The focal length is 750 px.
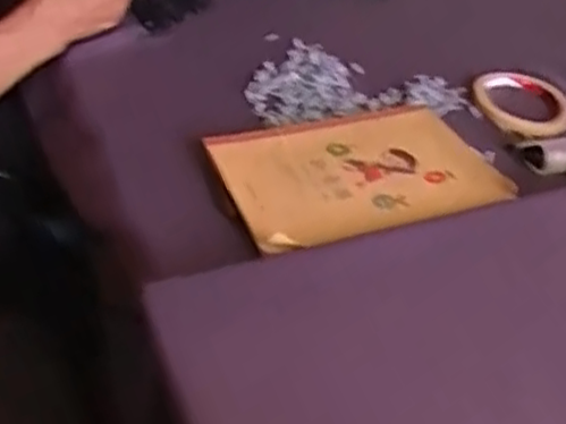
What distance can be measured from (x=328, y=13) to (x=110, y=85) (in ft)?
0.96

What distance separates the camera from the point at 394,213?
57.1 centimetres

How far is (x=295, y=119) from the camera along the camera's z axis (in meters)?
0.68

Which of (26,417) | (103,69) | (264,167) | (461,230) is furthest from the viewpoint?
(26,417)

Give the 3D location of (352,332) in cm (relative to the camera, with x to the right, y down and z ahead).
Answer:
(4.7, 8.2, 51.1)

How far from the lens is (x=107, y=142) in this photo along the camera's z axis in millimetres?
609

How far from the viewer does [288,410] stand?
1.678ft

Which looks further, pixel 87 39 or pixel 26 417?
pixel 26 417

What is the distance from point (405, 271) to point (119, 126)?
0.882 feet

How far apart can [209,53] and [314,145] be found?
15.4 centimetres

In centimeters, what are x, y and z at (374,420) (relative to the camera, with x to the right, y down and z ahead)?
(6.4, 14.5, 52.4)

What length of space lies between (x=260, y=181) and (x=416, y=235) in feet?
0.43

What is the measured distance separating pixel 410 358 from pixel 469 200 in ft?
0.49

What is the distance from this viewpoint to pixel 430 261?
521mm

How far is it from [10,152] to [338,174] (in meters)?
0.31

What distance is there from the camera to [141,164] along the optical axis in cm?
60.4

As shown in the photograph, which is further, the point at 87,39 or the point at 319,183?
the point at 87,39

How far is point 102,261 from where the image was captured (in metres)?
0.83

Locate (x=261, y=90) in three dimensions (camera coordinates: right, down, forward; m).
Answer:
(-0.020, -0.114, 0.706)

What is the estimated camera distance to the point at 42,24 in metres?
0.68

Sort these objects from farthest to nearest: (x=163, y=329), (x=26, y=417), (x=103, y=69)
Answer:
1. (x=26, y=417)
2. (x=103, y=69)
3. (x=163, y=329)

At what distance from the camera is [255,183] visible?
1.902 feet

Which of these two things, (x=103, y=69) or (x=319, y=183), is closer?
(x=319, y=183)
